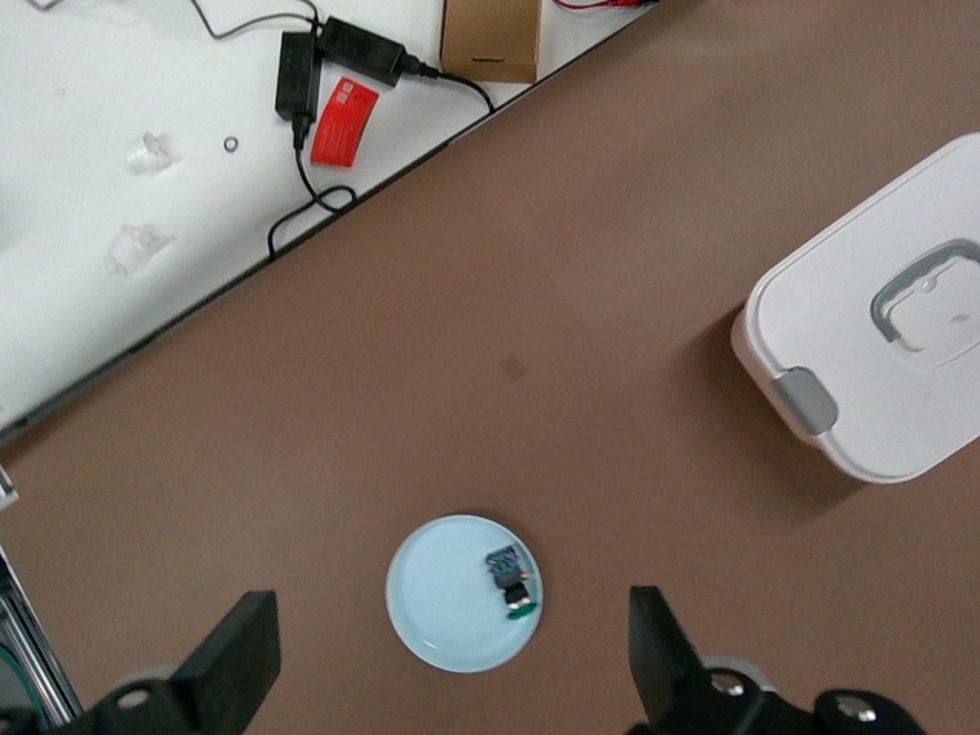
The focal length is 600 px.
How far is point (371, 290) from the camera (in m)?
0.747
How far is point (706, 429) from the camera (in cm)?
70.7
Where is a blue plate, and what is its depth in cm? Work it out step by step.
Location: (446, 614)
Edge pixels: (464, 515), (464, 672)
Span in pixels = 672 - 515 = 157 px
True span ≈ 18.4 cm
Distance from the camera = focal length · true span / span in pixels = 600 · 18.4 / 157 = 70.3 cm
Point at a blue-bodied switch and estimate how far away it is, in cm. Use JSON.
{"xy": [509, 579], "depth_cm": 68.3}
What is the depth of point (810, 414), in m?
0.551
